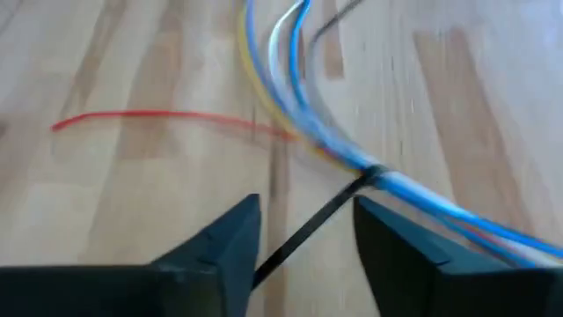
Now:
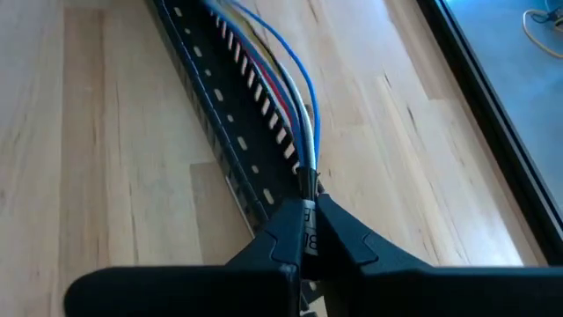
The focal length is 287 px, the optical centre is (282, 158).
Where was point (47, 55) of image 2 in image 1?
[409, 99]
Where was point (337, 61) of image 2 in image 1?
out of view
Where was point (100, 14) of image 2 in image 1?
[461, 34]
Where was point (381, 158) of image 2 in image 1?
out of view
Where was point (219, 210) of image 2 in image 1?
out of view
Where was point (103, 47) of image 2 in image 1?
[482, 83]
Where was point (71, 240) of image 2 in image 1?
out of view
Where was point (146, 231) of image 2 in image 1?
out of view
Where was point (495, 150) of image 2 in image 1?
out of view
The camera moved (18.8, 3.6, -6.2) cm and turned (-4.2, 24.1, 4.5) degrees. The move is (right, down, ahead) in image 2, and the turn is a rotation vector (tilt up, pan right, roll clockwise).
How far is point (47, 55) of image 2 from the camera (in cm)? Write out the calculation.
Match in image 1: (409, 99)
Lens distortion: small
Corrected for the turn = (409, 99) rotated by (4.2, -24.1, -4.5) degrees = (277, 78)
Parallax in x = 277 - 47 = 230 px
Pixels from centre = 277 - 282 = -5 px
Depth = (focal length · move right - pixels from centre · move ahead) / parallax = (287 · 18.8 - (-5) · (-6.2)) / 230 = (5395.6 - 31) / 230 = 5364.6 / 230 = 23.3 cm
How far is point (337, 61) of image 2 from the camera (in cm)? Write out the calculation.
Match in image 1: out of view, so can't triangulate
Depth by eye ≈ 30.7 cm
